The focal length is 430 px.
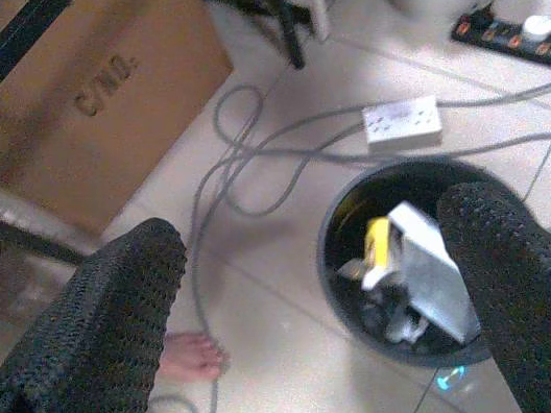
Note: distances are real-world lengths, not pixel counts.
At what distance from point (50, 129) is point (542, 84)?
873 mm

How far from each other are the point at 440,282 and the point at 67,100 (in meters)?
0.61

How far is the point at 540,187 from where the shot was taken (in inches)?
28.15

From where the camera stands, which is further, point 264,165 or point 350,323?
point 264,165

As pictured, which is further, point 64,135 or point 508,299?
point 64,135

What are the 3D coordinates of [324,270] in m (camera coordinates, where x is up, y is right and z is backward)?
(-0.076, 0.057, -0.503)

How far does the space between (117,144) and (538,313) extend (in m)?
0.83

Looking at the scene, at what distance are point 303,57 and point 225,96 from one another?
0.634 ft

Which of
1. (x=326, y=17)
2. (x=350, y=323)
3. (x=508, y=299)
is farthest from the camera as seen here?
(x=326, y=17)

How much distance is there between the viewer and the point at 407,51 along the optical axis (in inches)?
34.90

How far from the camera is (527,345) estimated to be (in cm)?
7.1

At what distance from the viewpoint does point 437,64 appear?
85.7 cm

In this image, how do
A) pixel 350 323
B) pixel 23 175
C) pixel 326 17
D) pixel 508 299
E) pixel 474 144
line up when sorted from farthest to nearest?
pixel 326 17 > pixel 474 144 > pixel 23 175 > pixel 350 323 > pixel 508 299

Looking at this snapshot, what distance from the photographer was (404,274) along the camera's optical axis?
57.8cm

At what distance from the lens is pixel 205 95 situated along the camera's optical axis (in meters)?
0.94

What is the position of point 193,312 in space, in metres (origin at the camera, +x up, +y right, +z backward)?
(-0.197, -0.153, -0.793)

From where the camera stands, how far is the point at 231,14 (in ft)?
3.46

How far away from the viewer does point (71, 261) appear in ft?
2.05

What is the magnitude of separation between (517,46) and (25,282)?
1104mm

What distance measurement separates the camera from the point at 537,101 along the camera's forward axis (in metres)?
0.77

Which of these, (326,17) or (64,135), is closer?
(64,135)

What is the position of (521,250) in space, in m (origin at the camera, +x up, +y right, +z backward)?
(-0.008, 0.043, -0.073)

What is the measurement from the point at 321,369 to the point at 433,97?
0.53 meters
